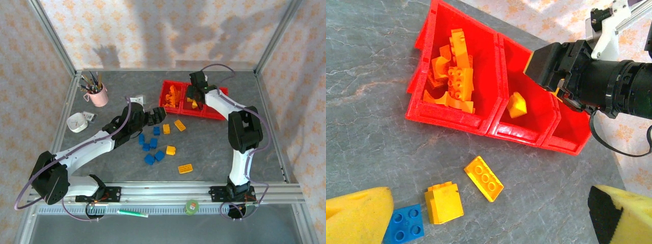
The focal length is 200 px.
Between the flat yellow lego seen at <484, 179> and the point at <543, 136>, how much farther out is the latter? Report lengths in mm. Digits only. 61
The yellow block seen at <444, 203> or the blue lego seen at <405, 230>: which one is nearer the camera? blue lego
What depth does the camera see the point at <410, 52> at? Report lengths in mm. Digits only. 327
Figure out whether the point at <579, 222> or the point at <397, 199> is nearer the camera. point at <397, 199>
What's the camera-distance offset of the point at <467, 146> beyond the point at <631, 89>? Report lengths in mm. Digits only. 119
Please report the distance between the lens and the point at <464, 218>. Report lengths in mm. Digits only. 272
